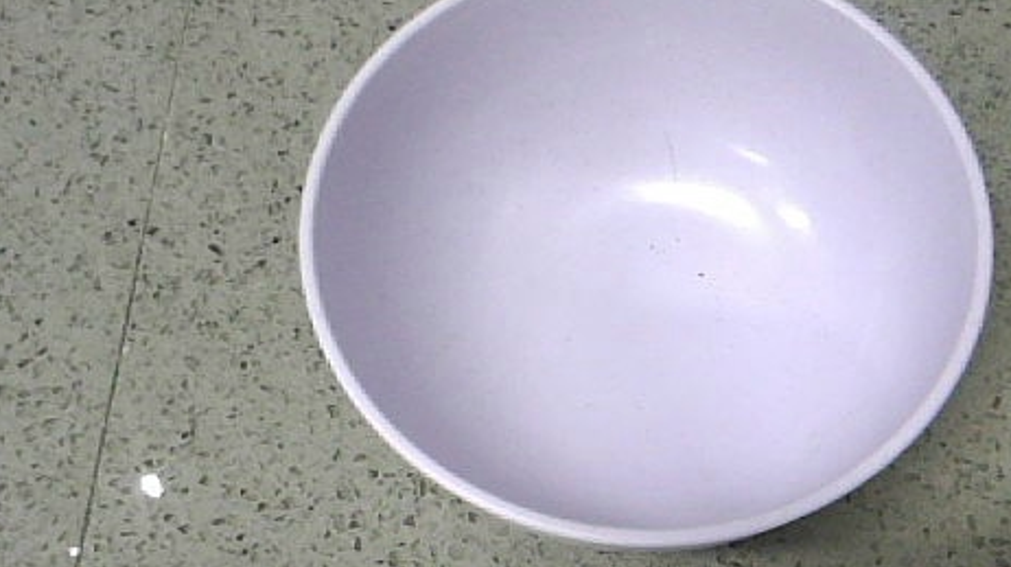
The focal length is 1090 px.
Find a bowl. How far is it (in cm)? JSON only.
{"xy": [646, 217], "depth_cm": 26.5}
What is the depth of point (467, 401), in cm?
23.5
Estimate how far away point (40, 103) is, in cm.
29.4
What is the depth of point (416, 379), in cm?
22.5
